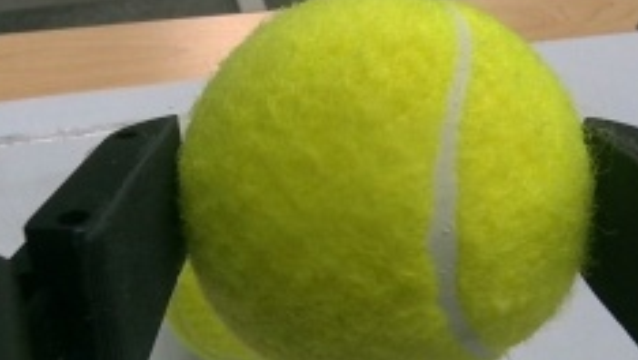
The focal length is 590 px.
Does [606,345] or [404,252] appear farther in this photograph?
[606,345]

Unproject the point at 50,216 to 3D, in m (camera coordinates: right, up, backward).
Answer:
(-0.035, -0.005, -0.078)

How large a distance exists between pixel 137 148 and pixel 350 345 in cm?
4.6

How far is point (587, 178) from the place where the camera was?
3.82 inches

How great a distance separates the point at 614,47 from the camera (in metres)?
0.447

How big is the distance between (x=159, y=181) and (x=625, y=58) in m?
0.437

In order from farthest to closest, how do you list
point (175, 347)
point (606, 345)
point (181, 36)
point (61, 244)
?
1. point (181, 36)
2. point (606, 345)
3. point (175, 347)
4. point (61, 244)

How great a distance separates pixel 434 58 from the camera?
3.42 inches

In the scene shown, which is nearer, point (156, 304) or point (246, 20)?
point (156, 304)

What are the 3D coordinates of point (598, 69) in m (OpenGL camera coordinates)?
(0.204, 0.080, -0.426)

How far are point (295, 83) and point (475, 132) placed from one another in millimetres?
27

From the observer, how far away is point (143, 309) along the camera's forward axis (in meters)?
0.089

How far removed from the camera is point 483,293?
0.086 m

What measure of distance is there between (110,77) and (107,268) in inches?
13.95

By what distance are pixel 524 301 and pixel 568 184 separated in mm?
20

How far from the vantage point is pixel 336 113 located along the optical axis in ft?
0.279

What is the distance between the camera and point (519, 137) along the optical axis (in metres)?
0.087

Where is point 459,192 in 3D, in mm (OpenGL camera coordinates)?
(20, -2, -83)

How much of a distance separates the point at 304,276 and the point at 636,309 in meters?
0.053

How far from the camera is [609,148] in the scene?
0.097m

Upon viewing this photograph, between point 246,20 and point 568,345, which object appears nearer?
point 568,345

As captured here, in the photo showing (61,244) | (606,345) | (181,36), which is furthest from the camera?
(181,36)

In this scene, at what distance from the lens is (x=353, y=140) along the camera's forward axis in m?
0.084
